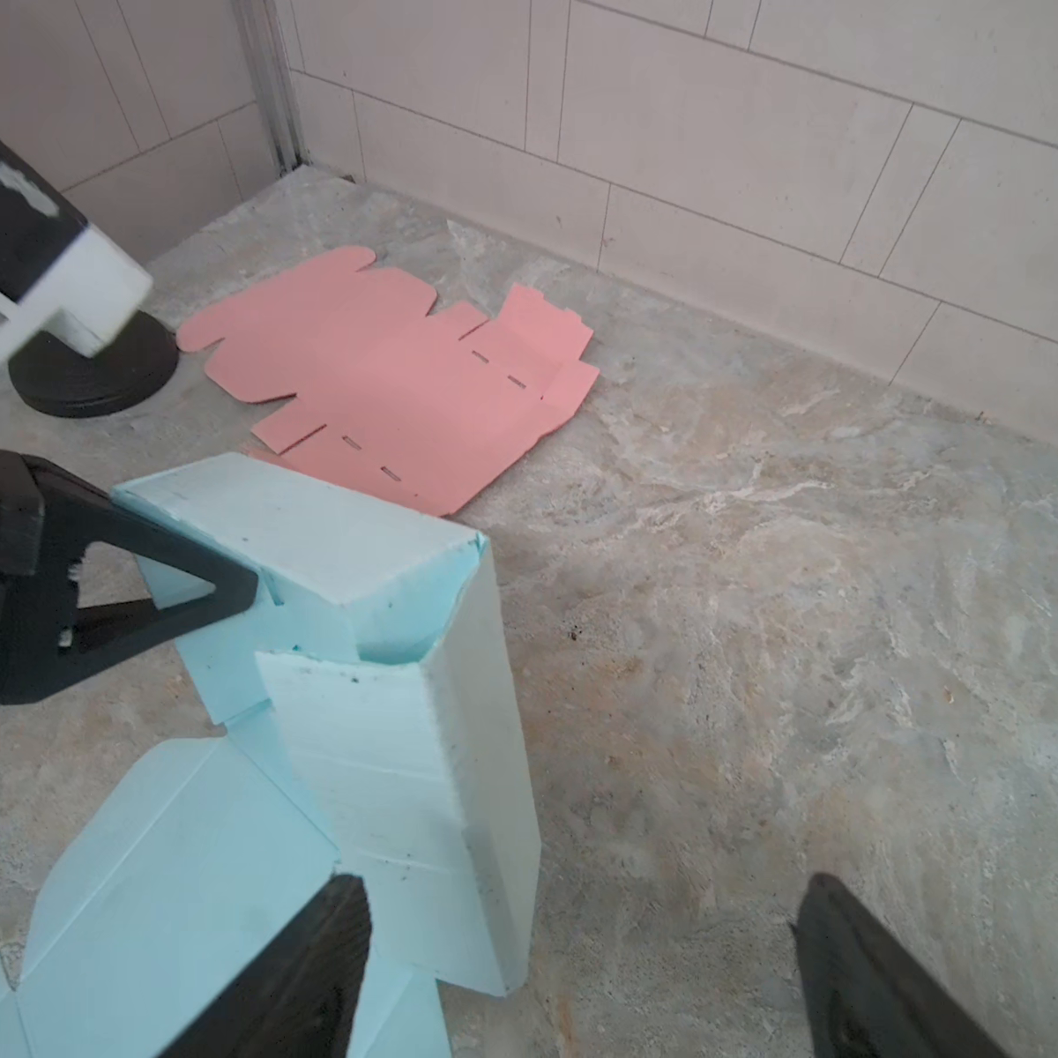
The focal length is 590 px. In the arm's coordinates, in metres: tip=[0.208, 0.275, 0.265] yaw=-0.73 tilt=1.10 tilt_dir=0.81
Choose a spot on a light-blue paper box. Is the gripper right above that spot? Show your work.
Light-blue paper box: at (352, 600)
Spot straight below the gripper: (529, 999)
Gap right in the picture ≈ -0.045 m
Gap up in the picture ≈ 0.053 m
Picture right, in the arm's axes = (cos(yaw), sin(yaw)) = (cos(-0.73), sin(-0.73)) = (0.745, -0.667)
Picture up, in the arm's axes = (-sin(yaw), cos(yaw)) = (0.667, 0.745)
Move = gap right · picture right + gap up · picture up = -0.045 · (0.745, -0.667) + 0.053 · (0.667, 0.745) = (0.002, 0.070) m
New position = tip + move = (0.208, 0.275) + (0.002, 0.070) = (0.210, 0.345) m
Distance to move = √(0.002² + 0.070²) = 0.070 m
Lined up (within 0.02 m)? 0.070 ≥ 0.02, so no
